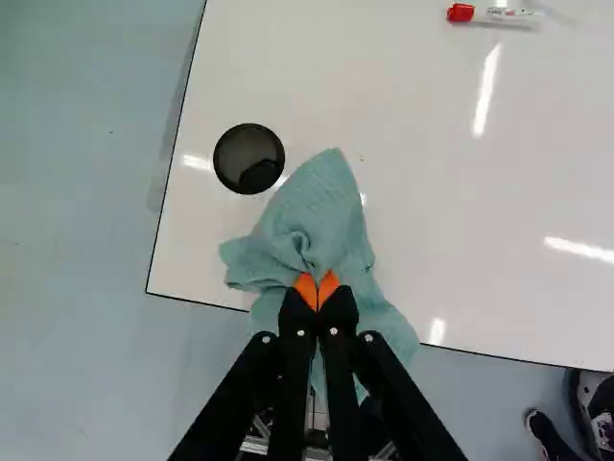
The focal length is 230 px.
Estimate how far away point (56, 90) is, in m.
1.103
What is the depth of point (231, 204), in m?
0.290
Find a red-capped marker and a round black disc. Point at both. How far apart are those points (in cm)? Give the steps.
Red-capped marker: pixel (493, 14), depth ≈ 27.4 cm
Round black disc: pixel (247, 158), depth ≈ 28.9 cm
Gap across the image ≈ 35.6 cm
Depth gap = 28.9 - 27.4 = 1.5 cm
Straight-line distance = √(gap across the image² + depth gap²) = √(35.6² + 1.5²) = 35.6 cm
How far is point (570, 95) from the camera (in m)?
0.285
